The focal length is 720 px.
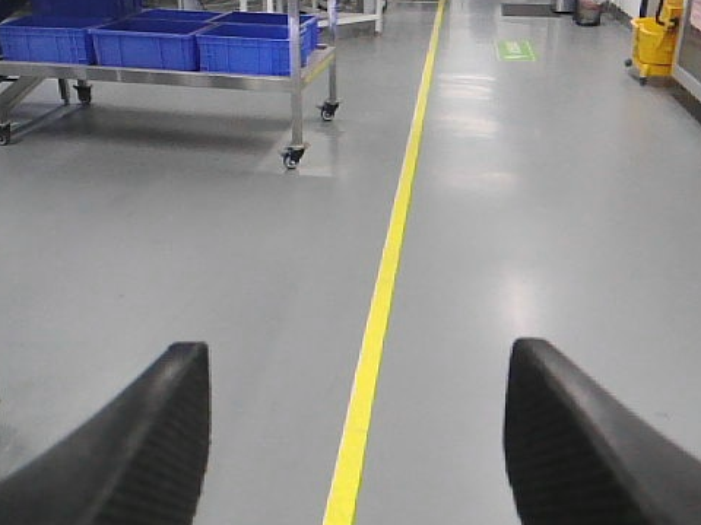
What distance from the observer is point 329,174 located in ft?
10.100

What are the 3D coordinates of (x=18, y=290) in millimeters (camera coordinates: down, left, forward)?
(83, 991, 2197)

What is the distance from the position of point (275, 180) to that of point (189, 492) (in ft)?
9.629

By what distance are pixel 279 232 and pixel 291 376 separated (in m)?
0.833

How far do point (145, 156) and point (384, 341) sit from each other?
1758 mm

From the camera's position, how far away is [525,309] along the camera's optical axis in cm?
212.0

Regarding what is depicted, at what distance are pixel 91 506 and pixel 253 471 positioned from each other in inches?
60.82

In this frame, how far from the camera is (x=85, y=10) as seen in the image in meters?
3.414

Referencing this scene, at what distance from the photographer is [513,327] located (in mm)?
2042

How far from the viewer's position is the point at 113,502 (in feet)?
0.249

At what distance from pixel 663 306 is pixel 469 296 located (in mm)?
569

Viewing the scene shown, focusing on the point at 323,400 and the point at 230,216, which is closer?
the point at 323,400

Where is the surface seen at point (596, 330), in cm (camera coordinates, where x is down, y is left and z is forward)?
(18.8, -68.6, 203.2)

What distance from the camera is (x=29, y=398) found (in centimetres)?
175.8

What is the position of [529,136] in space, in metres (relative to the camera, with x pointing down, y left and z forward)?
(-0.626, -0.887, 3.539)

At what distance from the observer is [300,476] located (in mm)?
1539

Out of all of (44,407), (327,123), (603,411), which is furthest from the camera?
(327,123)

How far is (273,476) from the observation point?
153.9 cm

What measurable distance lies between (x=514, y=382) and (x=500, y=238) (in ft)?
8.144

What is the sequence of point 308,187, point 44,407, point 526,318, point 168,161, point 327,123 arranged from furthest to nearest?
point 327,123
point 168,161
point 308,187
point 526,318
point 44,407

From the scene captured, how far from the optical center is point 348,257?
2.402 meters

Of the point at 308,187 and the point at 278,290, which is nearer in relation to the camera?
the point at 278,290

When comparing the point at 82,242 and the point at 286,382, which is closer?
the point at 286,382
